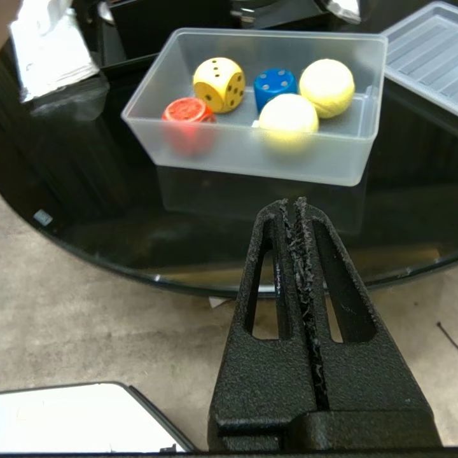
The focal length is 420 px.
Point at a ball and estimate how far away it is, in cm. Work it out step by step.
Location: (327, 80)
Edge pixels: (310, 64), (346, 108)
Apparent span = √((346 - 310)² + (108 - 64)²) = 57 px
Real span ≈ 6.2 cm
Depth = focal length × real span / apparent span = 420 × 6.2 / 57 = 45.7 cm
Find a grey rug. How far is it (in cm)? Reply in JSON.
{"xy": [50, 323], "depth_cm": 84.7}
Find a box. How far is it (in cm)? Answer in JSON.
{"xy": [330, 161], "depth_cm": 39.4}
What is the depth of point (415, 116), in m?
0.489
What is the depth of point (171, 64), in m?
0.493
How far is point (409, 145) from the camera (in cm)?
46.2
